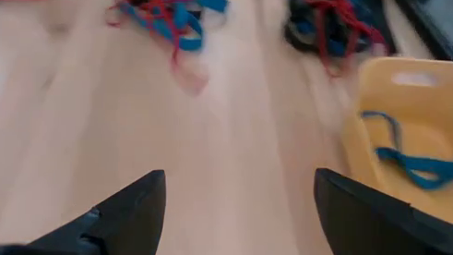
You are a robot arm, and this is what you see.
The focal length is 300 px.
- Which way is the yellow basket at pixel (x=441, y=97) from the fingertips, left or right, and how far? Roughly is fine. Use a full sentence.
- The arm's lateral step to align the jaws with the yellow basket is 217 mm right.
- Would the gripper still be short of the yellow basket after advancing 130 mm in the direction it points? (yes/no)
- Yes.
